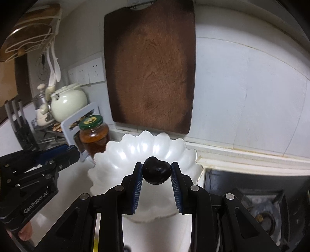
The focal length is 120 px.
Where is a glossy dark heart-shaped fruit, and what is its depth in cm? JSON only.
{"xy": [156, 170], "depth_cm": 10.9}
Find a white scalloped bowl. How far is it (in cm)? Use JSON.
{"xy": [124, 155], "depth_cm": 36.3}
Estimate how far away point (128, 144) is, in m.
0.374
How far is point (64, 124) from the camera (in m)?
0.274
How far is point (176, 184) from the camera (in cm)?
8.3
